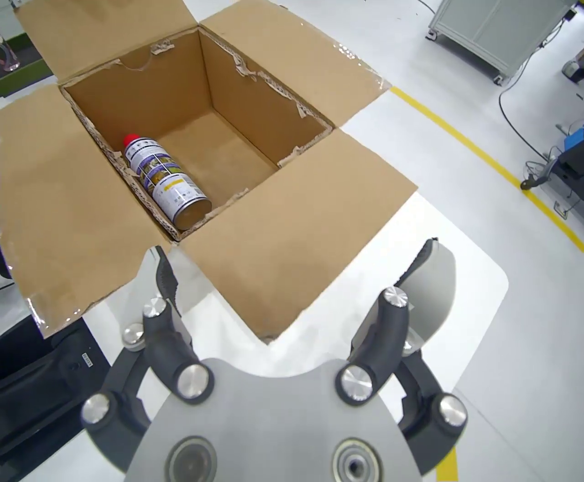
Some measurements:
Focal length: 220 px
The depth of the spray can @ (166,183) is 32.1 centimeters.
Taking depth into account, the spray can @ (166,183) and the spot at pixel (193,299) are 17.9 centimeters apart.
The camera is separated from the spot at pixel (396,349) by 6.8 centimeters.
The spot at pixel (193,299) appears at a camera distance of 33.3 centimeters.
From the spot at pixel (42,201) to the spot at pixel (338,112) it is 33.4 centimeters.
